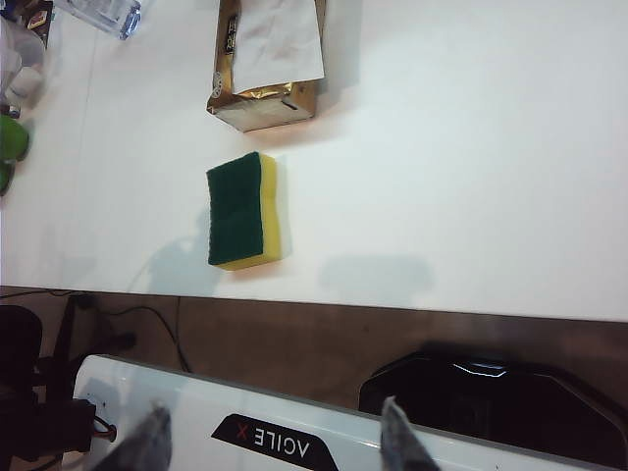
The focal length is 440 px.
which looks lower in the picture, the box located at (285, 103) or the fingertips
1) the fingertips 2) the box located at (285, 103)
1) the fingertips
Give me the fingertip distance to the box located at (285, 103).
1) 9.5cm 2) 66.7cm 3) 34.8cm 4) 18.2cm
3) 34.8cm
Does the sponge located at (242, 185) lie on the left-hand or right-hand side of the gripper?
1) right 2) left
2) left
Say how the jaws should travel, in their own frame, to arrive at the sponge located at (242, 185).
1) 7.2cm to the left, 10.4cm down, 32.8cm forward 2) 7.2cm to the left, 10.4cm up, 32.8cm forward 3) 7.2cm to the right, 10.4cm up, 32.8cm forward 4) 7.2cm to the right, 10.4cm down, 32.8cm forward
1) 7.2cm to the left, 10.4cm down, 32.8cm forward
